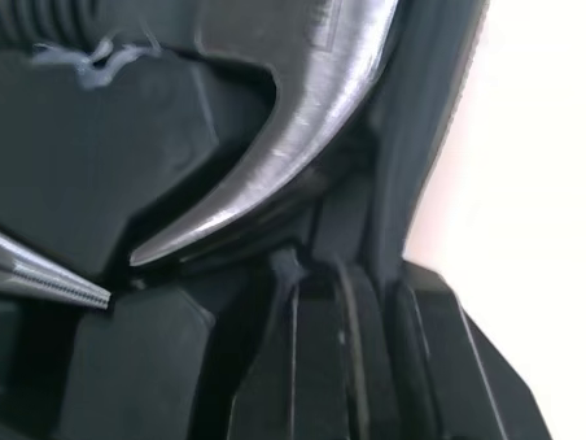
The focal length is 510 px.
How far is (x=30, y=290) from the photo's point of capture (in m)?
0.10

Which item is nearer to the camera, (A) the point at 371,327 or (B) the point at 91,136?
(A) the point at 371,327

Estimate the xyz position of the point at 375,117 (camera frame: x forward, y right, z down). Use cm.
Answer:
(8.9, 1.4, -1.8)

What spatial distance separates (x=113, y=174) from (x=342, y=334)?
0.181ft

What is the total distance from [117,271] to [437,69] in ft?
0.23

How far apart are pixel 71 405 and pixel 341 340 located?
0.203 feet

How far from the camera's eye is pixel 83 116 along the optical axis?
10.0cm

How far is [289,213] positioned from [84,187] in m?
0.04

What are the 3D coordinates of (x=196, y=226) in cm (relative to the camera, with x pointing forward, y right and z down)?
(9.4, -1.7, 0.1)

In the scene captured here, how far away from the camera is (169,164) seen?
0.09 meters

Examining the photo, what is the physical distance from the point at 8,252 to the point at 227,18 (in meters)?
0.06

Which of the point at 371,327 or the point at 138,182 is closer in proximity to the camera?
the point at 371,327

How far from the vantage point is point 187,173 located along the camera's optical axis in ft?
0.30

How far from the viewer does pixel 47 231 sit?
0.336 ft

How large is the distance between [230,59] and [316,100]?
0.02 m

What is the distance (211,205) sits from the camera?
0.308ft

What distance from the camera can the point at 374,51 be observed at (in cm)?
8.4

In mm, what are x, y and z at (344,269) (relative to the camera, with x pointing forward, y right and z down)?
(85, 9, 8)

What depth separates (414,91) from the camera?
0.09m

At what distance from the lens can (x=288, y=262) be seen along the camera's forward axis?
0.323 ft
